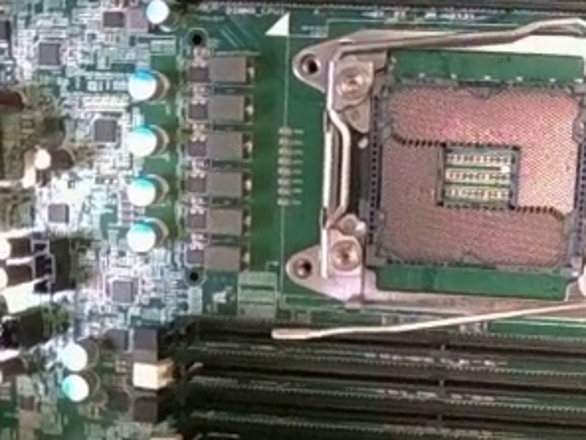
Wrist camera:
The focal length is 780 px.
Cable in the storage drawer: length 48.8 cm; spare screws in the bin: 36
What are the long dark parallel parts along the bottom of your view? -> Memory slots
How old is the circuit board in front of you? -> I can't tell the board's age from the photo.
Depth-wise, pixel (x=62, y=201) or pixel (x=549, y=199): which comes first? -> Pixel (x=549, y=199) is the nearer one.
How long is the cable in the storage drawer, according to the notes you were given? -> The cable in the storage drawer is 48.8 cm long.
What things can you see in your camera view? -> Circuit board, CPU socket, metal levers, memory slots, capacitors, chips
